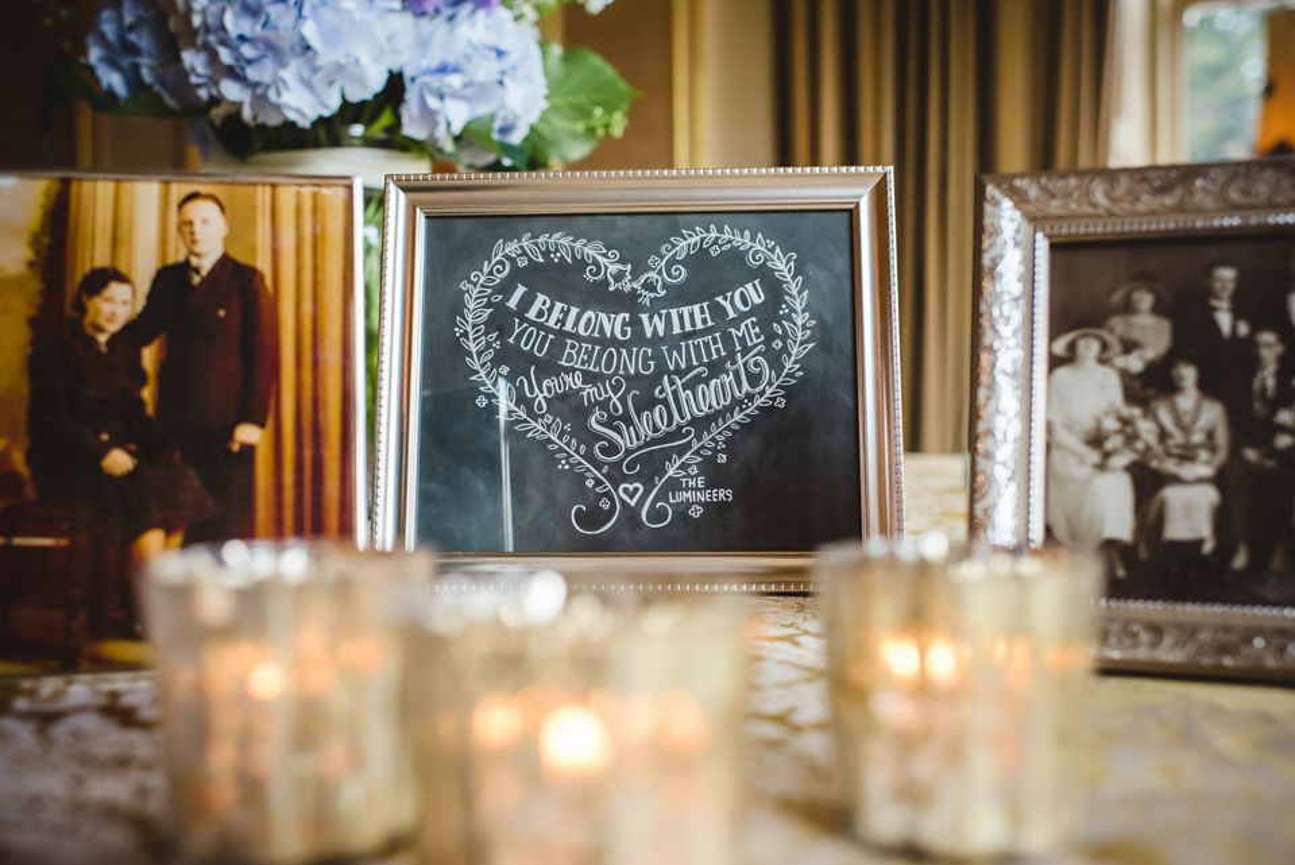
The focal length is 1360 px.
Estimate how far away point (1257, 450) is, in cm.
55.5
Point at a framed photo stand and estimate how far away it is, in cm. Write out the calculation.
Location: (640, 363)
Opposite edges: (381, 375), (895, 355)
Apparent size = sqrt((895 - 381)**2 + (375 - 355)**2) = 514 px
Actual size ~ 24.7 cm
Distance from the camera = focal length * actual size / apparent size = 1360 * 24.7 / 514 = 65.4 cm
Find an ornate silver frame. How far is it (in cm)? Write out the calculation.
Location: (642, 200)
Opposite edges: (383, 309), (893, 317)
Apparent size = sqrt((893 - 383)**2 + (317 - 309)**2) = 510 px
Actual size ~ 24.6 cm
Distance from the camera = focal length * actual size / apparent size = 1360 * 24.6 / 510 = 65.6 cm
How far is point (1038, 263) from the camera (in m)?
0.579
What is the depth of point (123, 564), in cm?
58.0
